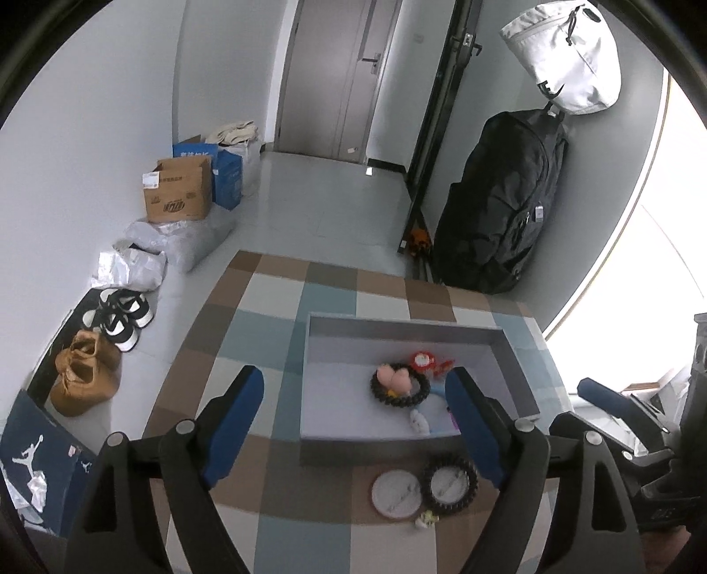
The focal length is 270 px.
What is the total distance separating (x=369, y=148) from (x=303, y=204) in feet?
3.864

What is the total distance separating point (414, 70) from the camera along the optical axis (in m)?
1.610

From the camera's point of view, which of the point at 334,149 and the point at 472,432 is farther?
the point at 334,149

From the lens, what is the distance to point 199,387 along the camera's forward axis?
0.196 metres

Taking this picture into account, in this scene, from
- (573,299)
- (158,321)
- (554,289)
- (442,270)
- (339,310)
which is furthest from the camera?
(158,321)

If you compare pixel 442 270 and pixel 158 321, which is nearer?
pixel 442 270

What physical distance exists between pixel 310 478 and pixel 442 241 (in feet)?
1.938

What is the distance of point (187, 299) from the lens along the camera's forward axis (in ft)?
2.613

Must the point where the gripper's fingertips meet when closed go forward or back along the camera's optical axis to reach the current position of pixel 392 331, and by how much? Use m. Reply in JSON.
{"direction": "forward", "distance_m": 0.092}

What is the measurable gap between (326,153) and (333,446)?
252.5cm

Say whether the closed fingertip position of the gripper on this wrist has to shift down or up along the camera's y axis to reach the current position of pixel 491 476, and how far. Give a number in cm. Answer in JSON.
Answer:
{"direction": "down", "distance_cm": 1.7}

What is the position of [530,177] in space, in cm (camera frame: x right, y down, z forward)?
(31.4, -21.9, 37.1)

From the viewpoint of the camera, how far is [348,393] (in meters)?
0.223

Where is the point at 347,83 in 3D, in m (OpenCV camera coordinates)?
(-0.046, -1.831, 1.751)

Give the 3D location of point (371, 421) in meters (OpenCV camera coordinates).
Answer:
(0.015, 0.098, 0.208)

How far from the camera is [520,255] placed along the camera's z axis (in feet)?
1.559

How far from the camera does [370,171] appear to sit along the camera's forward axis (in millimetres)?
2146

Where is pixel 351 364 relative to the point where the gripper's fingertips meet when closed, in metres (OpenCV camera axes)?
(0.000, 0.023, 0.114)

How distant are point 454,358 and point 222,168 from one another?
121.7cm

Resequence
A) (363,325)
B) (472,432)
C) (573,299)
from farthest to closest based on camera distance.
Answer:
(573,299), (363,325), (472,432)

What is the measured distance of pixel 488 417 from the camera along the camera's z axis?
74 mm

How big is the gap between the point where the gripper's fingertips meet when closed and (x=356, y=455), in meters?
0.072

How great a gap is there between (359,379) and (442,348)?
8.3cm

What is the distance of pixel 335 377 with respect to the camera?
23.2 centimetres

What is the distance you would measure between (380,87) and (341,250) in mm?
1702

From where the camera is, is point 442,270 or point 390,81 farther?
point 390,81

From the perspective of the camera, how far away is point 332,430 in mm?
196
